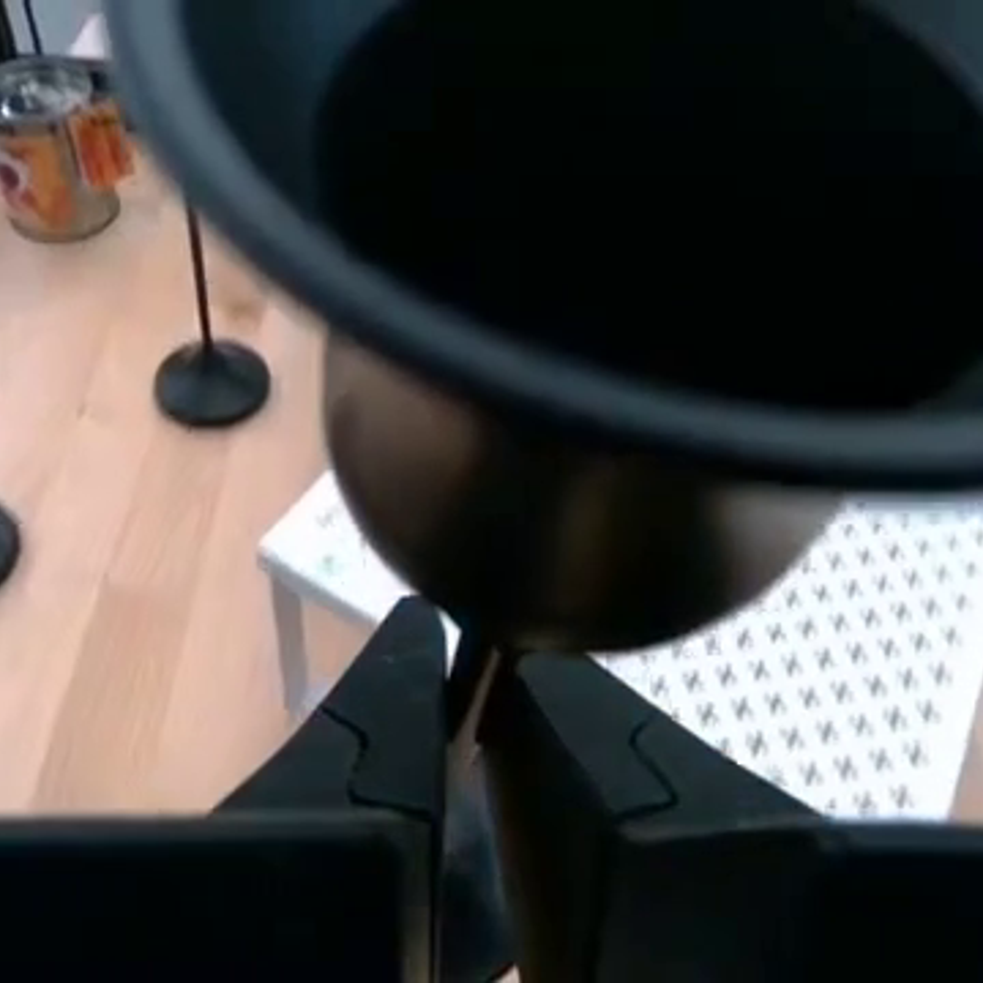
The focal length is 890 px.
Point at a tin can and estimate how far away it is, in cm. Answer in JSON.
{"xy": [45, 113], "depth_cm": 54.3}
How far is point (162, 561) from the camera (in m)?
0.45
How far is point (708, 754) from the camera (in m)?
0.07
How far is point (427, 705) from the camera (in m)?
0.08
